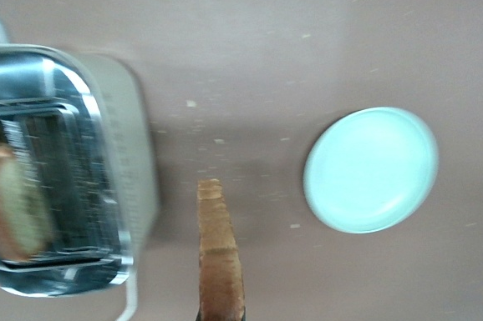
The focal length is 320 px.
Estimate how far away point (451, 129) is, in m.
0.496
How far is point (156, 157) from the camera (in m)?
0.482
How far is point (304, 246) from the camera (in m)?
0.556
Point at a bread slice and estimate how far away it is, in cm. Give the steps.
Pixel: (220, 257)
Opposite edges: (199, 262), (239, 261)
Size in pixels = sqrt((239 - 199)**2 + (262 - 261)**2) = 40 px
Real size ~ 1.8 cm
Depth = focal length * real size / size in pixels = 320 * 1.8 / 40 = 14.4 cm
